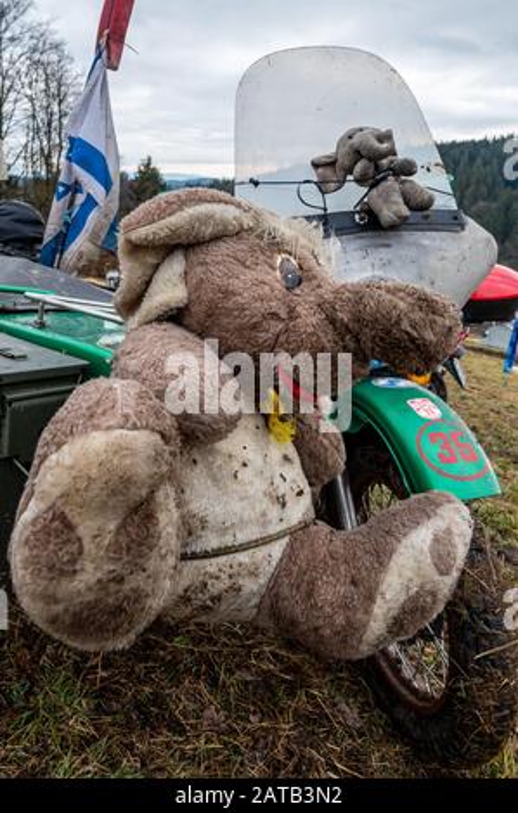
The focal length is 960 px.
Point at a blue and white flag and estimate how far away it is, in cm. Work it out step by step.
Position in the image: (85, 180)
Edge pixels: (71, 270), (103, 52)
Size in the image = √((103 − 71)² + (270 − 52)²) = 220 px
True size ≈ 74.5 cm
Distance from the camera = focal length × true size ÷ size in the image = 960 × 74.5 ÷ 220 = 325.1 cm
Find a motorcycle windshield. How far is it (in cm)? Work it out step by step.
Position in the image: (312, 127)
Edge pixels: (253, 64), (472, 289)
Size in the image = √((472 − 253)² + (289 − 64)²) = 314 px
True size ≈ 69.1 cm
Distance from the camera = focal length × true size ÷ size in the image = 960 × 69.1 ÷ 314 = 211.3 cm
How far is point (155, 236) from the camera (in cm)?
131.9
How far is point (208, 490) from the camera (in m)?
1.33
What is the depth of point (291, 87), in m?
2.14
